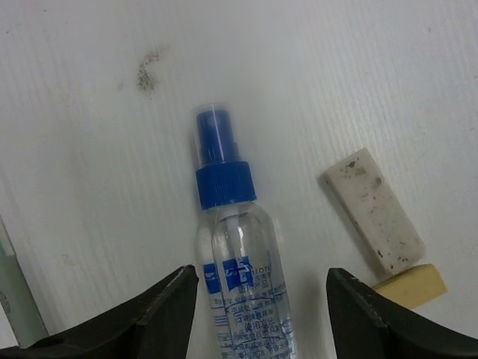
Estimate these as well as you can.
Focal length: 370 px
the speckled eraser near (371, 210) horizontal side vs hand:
right
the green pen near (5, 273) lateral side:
left
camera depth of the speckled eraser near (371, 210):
16 cm
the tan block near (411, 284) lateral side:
right
